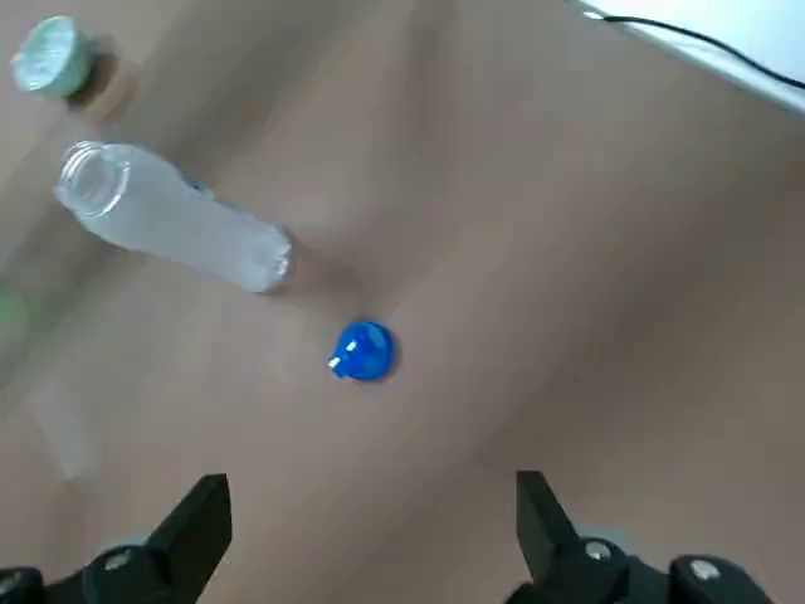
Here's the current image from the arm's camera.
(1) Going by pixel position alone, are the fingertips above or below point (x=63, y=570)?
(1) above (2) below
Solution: (1) above
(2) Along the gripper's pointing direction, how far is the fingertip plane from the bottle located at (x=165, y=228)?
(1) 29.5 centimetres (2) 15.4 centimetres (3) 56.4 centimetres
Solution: (1) 29.5 centimetres
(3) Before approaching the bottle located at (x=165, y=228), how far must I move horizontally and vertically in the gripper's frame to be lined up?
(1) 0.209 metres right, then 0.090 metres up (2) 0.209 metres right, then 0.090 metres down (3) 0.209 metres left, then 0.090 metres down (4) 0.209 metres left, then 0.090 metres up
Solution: (4) 0.209 metres left, then 0.090 metres up
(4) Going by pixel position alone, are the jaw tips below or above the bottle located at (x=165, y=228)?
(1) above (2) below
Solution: (2) below
